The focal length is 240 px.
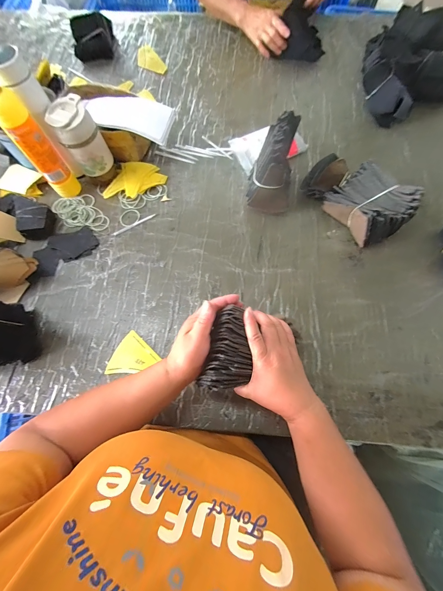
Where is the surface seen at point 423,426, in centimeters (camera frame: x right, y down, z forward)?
(33.4, 21.5, 40.2)

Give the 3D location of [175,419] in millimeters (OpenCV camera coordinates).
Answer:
(-78, 209, 413)

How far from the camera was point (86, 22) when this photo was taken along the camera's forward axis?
0.69m

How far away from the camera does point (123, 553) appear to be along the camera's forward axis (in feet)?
0.57

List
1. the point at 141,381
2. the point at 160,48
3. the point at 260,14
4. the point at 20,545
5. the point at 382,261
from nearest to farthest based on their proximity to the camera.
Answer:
the point at 20,545 → the point at 141,381 → the point at 382,261 → the point at 260,14 → the point at 160,48

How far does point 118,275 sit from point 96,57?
0.72 m

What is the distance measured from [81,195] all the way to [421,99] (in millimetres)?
911

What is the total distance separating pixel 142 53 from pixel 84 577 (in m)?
1.10

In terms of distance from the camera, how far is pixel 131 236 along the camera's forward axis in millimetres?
544

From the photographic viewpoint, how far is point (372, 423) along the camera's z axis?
40.1 cm

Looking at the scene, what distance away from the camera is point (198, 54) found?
734 millimetres

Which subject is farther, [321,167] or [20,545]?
[321,167]

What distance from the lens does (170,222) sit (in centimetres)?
55.7

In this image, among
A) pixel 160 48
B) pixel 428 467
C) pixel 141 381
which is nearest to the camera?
pixel 141 381

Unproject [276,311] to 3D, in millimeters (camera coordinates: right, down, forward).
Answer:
(108, 31, 479)

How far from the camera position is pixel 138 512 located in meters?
0.20

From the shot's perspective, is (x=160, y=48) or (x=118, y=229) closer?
(x=118, y=229)

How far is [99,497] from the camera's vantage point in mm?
201

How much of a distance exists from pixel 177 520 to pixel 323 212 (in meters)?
0.57

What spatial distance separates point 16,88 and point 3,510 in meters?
0.60

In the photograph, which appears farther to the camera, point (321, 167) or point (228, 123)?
point (228, 123)

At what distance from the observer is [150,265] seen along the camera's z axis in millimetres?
520

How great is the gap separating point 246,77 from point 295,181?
39.5 cm
